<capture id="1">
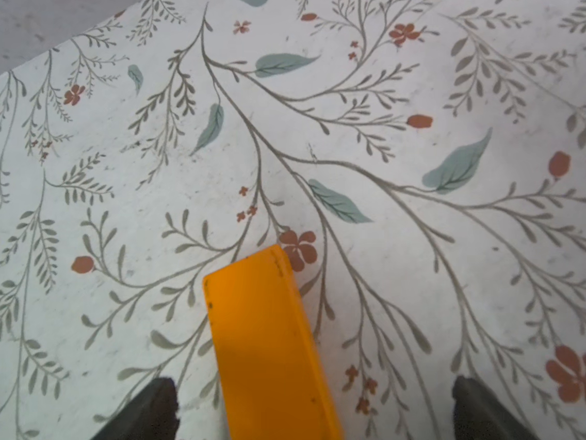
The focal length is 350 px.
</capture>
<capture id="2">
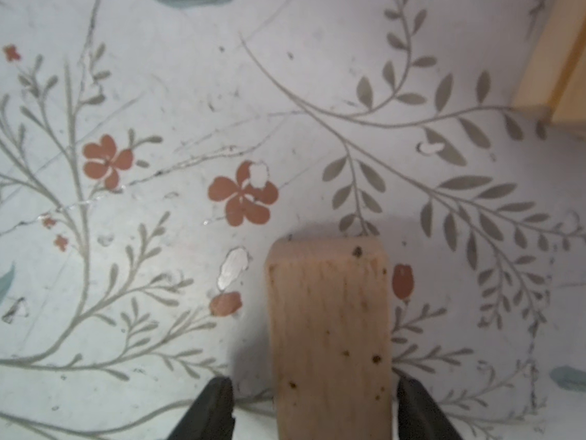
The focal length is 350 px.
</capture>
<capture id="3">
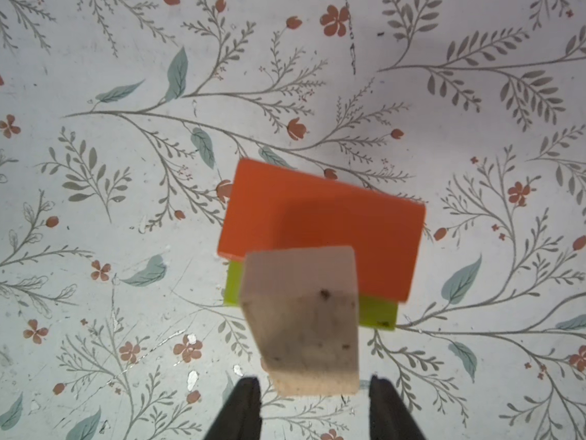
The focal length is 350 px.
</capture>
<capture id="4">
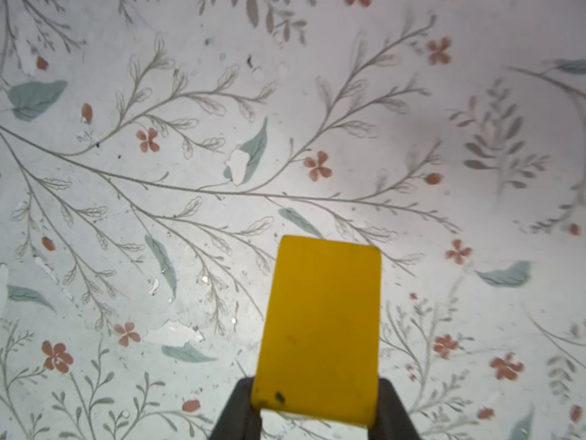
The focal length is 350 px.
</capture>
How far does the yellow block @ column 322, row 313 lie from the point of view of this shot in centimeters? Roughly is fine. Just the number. 9
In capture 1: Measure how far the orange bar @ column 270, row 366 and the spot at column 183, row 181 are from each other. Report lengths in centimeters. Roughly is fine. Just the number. 9
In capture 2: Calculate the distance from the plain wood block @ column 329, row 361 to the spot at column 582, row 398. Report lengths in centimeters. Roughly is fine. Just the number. 8
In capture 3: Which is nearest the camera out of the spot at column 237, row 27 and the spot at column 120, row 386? spot at column 237, row 27
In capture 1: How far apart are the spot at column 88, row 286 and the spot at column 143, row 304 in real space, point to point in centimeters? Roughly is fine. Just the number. 3
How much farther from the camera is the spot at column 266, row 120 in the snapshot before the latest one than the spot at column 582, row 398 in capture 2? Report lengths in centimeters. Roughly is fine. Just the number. 10
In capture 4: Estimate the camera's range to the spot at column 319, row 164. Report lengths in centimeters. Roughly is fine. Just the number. 17
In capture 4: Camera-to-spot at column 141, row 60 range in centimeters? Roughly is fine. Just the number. 17
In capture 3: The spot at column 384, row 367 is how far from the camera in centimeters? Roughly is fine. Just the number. 22
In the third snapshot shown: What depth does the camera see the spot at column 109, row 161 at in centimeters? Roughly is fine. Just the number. 21
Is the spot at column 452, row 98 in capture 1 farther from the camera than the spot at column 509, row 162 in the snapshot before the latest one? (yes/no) no
